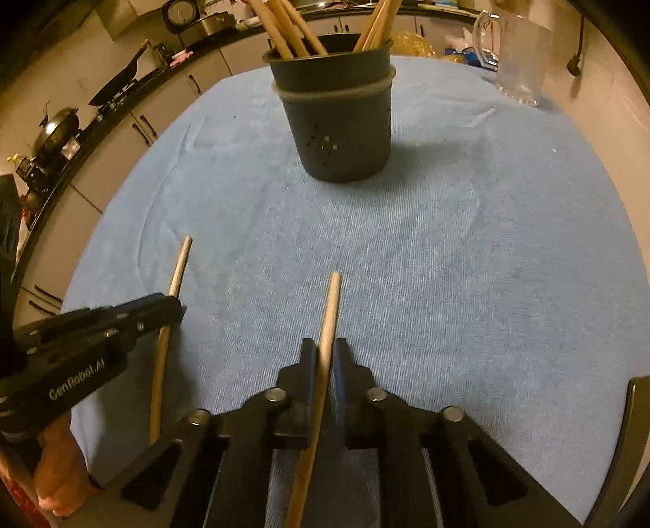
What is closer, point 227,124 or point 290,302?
point 290,302

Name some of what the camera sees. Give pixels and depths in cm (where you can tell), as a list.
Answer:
- clear glass pitcher (516,57)
- blue cloth (467,252): 13.1 cm
- dark utensil cup (337,122): 12.6 cm

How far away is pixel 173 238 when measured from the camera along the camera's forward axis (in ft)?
0.61

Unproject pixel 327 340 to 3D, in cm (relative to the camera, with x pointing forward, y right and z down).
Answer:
(12.4, 0.3, 3.0)

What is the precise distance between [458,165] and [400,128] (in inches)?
2.62

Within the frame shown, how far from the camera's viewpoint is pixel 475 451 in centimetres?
4.8

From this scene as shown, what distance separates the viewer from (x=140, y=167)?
0.28m

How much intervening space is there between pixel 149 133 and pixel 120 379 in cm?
108.7

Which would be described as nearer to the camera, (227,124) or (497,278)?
(497,278)

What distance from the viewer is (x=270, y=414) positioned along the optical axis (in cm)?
6.9

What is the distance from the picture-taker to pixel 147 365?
14.1 cm

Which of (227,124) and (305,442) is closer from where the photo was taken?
(305,442)

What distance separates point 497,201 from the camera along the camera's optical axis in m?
0.14

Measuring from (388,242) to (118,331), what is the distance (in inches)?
6.19

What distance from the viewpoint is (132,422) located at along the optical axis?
12.3cm

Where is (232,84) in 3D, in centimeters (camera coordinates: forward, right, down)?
(35.3, -17.3, -38.4)

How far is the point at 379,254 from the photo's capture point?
0.466 feet

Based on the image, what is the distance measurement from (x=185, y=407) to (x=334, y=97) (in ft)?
0.66
